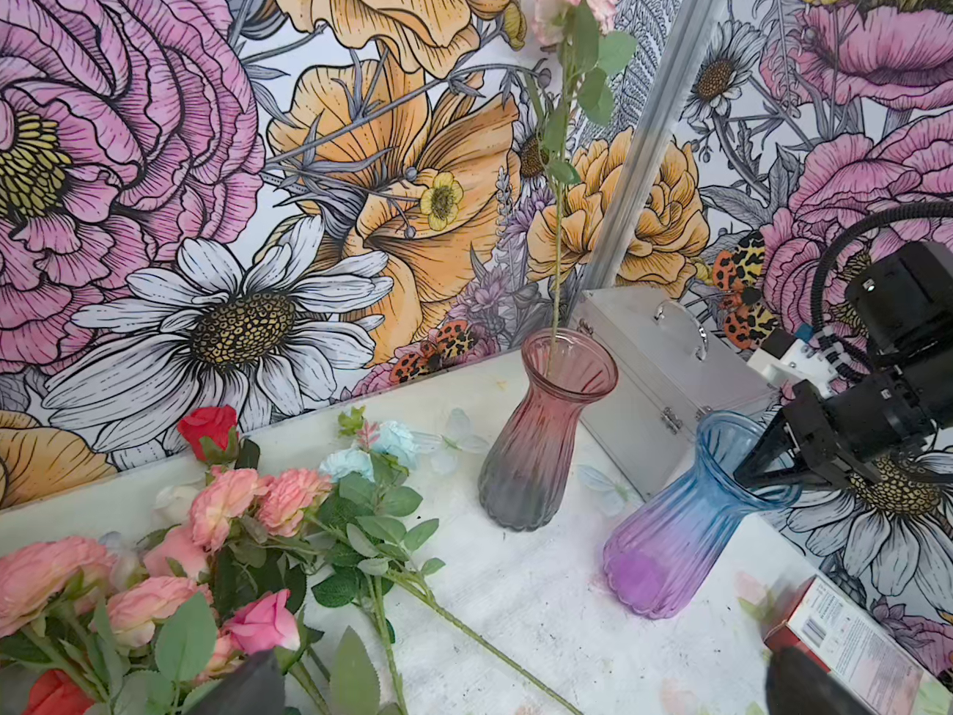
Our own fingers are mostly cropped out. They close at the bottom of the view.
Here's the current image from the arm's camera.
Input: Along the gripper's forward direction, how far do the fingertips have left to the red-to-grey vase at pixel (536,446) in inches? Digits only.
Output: 15.0
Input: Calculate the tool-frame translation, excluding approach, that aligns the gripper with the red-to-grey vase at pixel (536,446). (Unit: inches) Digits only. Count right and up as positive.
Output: [0.2, -7.3]
